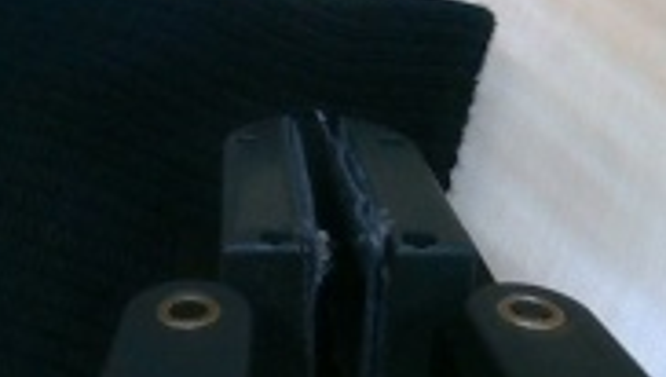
### Range to the point at 177,334?
Options: 7 centimetres | 2 centimetres | 4 centimetres
7 centimetres

### Now determine: the point at 331,86 or the point at 583,323, which is farther from the camera?
Options: the point at 583,323 | the point at 331,86
the point at 331,86

### How far is the point at 96,71 from where the picture was taken?
Options: 2 centimetres | 11 centimetres | 6 centimetres | 3 centimetres
11 centimetres

### For this image, determine the depth of the point at 60,31.
Options: 90 centimetres | 44 centimetres | 22 centimetres | 11 centimetres
11 centimetres

